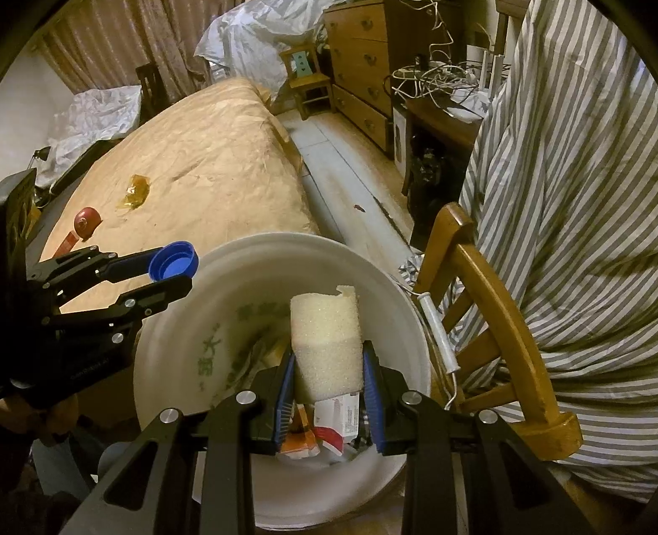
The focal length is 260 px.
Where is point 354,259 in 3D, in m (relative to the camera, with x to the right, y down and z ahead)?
(0.022, -0.007, 0.223)

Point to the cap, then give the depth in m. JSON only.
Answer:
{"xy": [173, 262], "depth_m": 0.172}

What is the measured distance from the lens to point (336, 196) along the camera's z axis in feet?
3.669

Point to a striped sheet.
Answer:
[582,185]

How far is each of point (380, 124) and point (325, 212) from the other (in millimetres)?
540

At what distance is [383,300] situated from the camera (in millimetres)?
217

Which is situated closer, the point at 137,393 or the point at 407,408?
the point at 407,408

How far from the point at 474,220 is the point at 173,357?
66.8 centimetres

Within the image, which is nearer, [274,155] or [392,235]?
[274,155]

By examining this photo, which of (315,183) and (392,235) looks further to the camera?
(315,183)

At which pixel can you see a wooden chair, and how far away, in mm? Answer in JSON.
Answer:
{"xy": [498, 316], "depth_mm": 197}

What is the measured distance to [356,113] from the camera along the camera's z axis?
4.290 feet

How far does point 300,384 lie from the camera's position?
0.344ft

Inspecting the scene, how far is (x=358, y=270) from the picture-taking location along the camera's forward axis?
0.741 feet

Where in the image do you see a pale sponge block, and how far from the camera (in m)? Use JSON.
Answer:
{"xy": [326, 344], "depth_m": 0.111}

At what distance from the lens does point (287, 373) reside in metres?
0.093

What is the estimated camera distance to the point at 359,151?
1.309 m

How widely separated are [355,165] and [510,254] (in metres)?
0.964

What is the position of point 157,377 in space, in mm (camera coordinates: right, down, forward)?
(-171, 106, 197)

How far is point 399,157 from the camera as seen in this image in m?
1.109

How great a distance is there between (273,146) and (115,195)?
0.485m
